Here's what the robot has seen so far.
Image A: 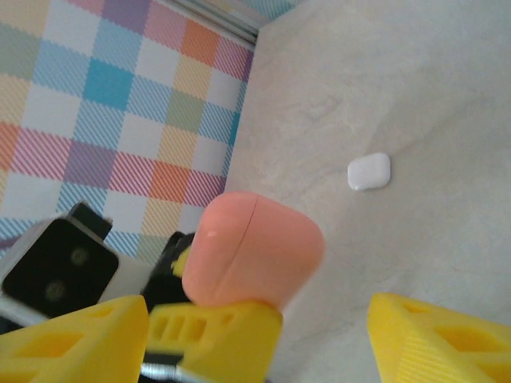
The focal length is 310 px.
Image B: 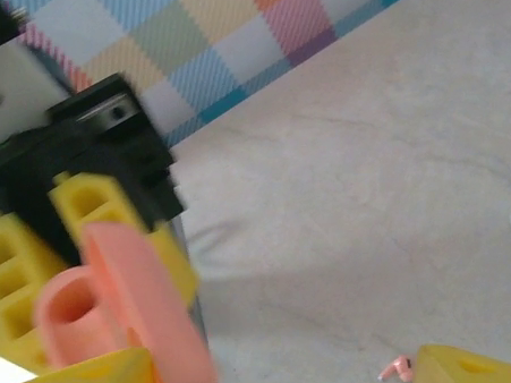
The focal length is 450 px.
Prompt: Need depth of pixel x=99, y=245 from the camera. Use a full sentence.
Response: In this image, the depth of pixel x=99, y=245 is roughly 105mm.

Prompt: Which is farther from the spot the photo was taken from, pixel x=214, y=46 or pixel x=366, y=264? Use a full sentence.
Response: In terms of distance to the camera, between pixel x=214, y=46 and pixel x=366, y=264 the larger belongs to pixel x=214, y=46.

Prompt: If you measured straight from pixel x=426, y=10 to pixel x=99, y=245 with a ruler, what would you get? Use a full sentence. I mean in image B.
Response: The direct distance between pixel x=426, y=10 and pixel x=99, y=245 works out to 626mm.

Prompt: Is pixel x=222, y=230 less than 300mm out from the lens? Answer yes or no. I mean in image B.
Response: No.

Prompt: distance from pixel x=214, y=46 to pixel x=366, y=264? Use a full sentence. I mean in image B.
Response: Measured point to point, pixel x=214, y=46 and pixel x=366, y=264 are 414mm apart.

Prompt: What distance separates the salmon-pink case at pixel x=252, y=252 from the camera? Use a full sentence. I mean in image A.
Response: Along the camera's viewing axis, the salmon-pink case at pixel x=252, y=252 is 101mm out.

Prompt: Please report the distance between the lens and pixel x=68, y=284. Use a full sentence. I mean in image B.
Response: Along the camera's viewing axis, pixel x=68, y=284 is 123mm out.

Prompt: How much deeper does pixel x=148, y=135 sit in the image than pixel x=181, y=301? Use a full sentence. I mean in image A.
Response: Along the viewing axis, pixel x=148, y=135 lies beyond pixel x=181, y=301 by 546mm.

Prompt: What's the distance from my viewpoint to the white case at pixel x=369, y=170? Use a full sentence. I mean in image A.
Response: The scene depth at the white case at pixel x=369, y=170 is 403mm.

